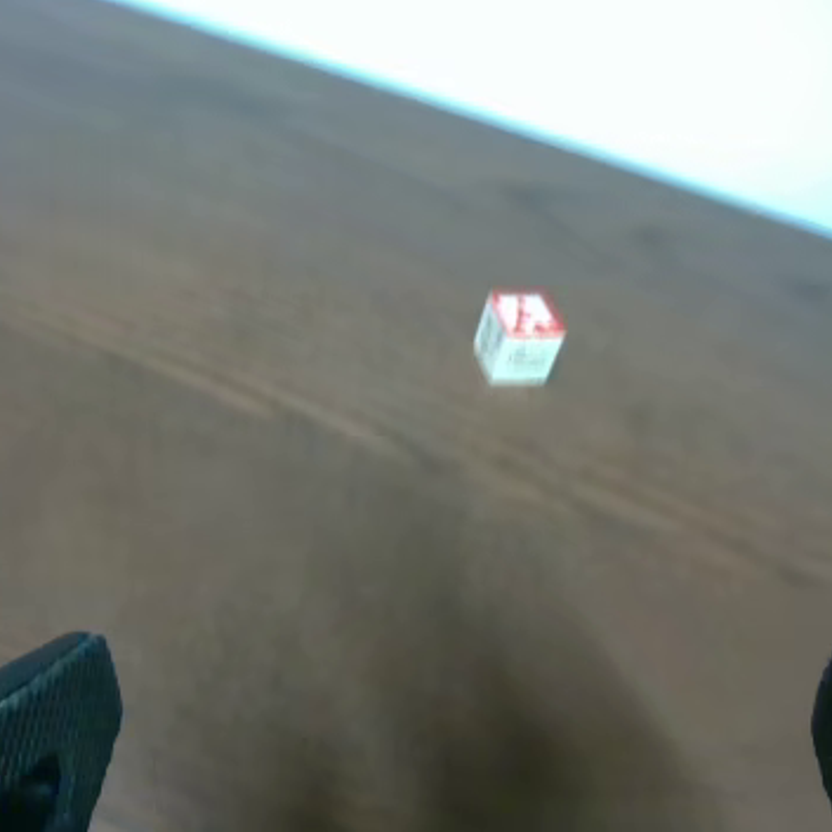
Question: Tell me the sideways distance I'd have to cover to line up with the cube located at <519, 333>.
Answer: About 1.0 in right.

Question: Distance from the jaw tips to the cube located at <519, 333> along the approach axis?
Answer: 9.9 in forward.

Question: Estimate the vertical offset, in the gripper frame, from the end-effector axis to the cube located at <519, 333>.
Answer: It's 1.9 in down in the gripper's frame.

